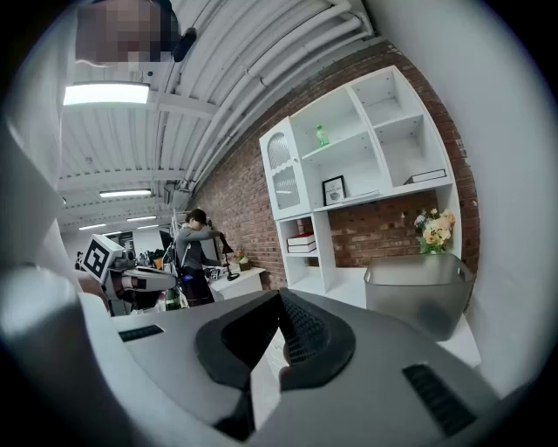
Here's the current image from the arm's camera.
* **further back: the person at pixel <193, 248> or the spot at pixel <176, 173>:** spot at pixel <176, 173>
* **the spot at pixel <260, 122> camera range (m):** 1.34
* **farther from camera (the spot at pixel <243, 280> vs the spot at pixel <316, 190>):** spot at pixel <243, 280>
